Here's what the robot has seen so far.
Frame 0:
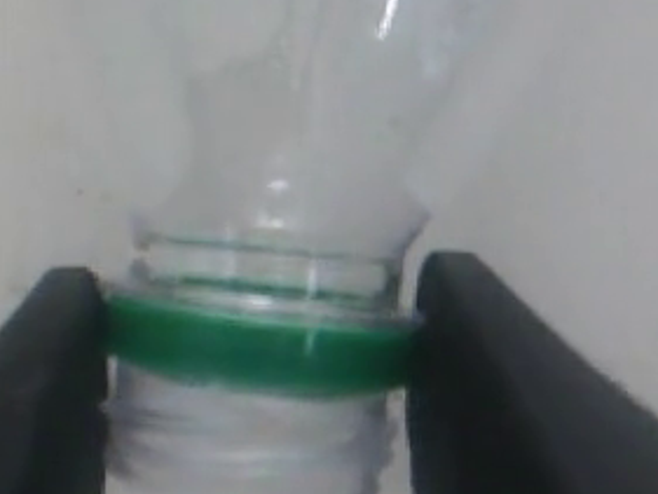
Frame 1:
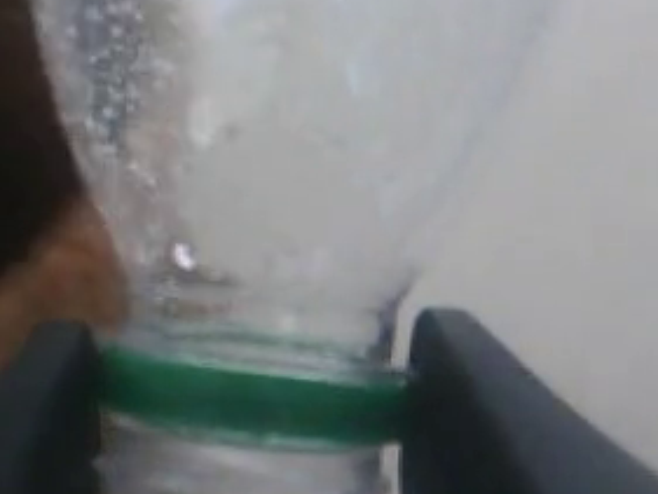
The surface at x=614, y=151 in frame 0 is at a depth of 16.3 cm.
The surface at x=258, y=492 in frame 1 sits 11.7 cm from the camera.
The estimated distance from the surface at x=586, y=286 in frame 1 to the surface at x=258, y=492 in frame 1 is 42.0 cm.
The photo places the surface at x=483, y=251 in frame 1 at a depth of 53.4 cm.
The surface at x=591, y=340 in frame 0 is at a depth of 16.4 cm.
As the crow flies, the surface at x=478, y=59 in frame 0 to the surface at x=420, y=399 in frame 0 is 5.7 cm.
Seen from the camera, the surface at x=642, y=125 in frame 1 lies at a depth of 55.8 cm.
